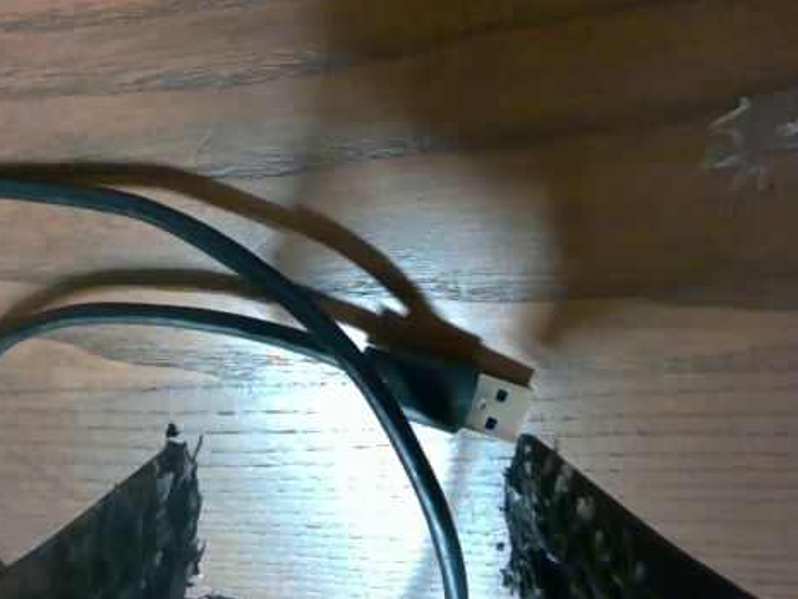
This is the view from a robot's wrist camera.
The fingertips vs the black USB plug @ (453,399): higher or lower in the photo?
lower
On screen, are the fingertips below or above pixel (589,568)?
above
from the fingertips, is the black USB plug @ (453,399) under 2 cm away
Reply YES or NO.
NO
